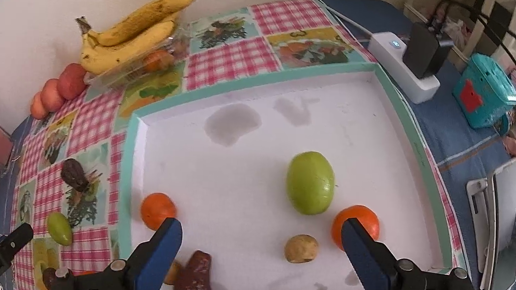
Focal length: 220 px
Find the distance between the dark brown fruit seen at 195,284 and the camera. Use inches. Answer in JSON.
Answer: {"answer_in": 5.7}
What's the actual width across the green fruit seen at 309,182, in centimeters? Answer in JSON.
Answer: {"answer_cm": 3.8}
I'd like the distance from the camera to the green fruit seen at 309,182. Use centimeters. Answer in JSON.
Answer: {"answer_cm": 15.7}
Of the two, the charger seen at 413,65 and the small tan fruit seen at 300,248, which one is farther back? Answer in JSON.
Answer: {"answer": "charger"}
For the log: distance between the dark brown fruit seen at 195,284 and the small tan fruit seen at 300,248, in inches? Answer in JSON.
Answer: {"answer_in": 3.4}
